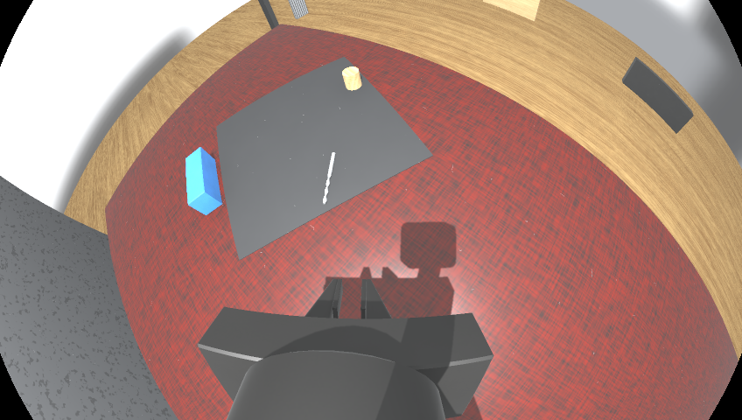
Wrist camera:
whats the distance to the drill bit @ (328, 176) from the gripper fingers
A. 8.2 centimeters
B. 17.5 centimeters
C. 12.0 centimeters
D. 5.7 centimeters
B
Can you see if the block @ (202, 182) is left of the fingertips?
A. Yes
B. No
A
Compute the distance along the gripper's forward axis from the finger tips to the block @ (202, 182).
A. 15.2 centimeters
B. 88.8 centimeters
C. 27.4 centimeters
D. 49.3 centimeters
A
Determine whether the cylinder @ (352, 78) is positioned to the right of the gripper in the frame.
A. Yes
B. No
B
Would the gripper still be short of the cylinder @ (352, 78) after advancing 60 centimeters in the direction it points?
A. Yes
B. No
B
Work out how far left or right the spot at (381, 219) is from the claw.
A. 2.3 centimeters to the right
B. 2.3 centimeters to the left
A
